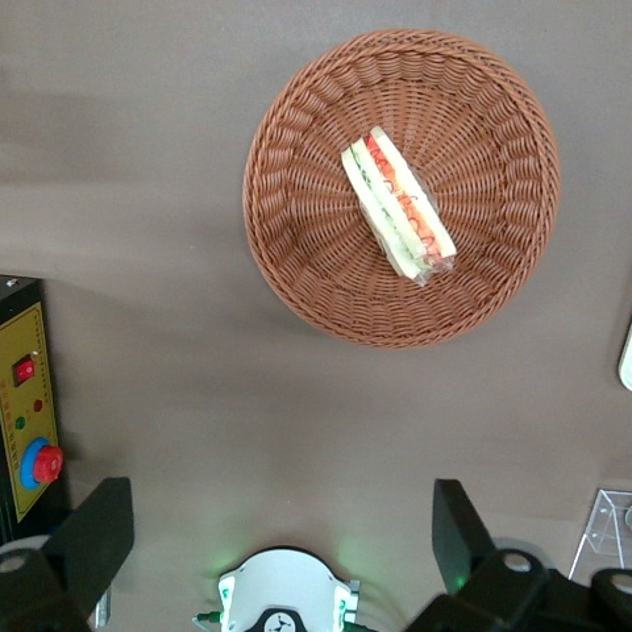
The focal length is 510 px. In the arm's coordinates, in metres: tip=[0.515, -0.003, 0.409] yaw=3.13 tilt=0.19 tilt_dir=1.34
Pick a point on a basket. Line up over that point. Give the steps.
Basket: pixel (469, 125)
Where the gripper would land: (326, 242)
Error right in the image ≈ 0.138 m
Error up in the image ≈ 0.115 m
Image right, in the arm's axes = (cos(yaw), sin(yaw)) = (cos(3.13), sin(3.13)) = (-1.000, 0.012)
Image up, in the arm's axes = (-sin(yaw), cos(yaw)) = (-0.012, -1.000)
Move = error right × image right + error up × image up = 0.138 × (-1.000, 0.012) + 0.115 × (-0.012, -1.000) = (-0.139, -0.113) m
Target = tip + move = (0.515, -0.003) + (-0.139, -0.113) = (0.376, -0.116) m
Length of the move = √((-0.139)² + (-0.113)²) = 0.179 m
Lined up before moving (within 0.02 m)? 0.179 ≥ 0.02, so no
